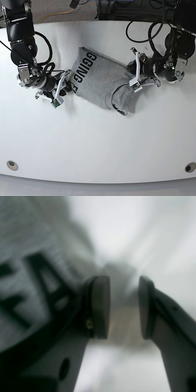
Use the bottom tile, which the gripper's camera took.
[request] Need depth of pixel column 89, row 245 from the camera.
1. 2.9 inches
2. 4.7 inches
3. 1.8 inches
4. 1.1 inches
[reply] 2
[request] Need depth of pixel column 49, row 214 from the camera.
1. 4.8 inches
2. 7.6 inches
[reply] 1
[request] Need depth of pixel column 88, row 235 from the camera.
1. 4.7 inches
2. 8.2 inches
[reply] 1
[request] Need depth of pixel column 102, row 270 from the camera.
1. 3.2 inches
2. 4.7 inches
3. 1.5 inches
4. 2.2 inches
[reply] 2
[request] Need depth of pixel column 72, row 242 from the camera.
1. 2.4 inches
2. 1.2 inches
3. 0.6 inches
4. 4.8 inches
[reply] 4
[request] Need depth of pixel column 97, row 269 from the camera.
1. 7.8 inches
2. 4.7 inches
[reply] 2
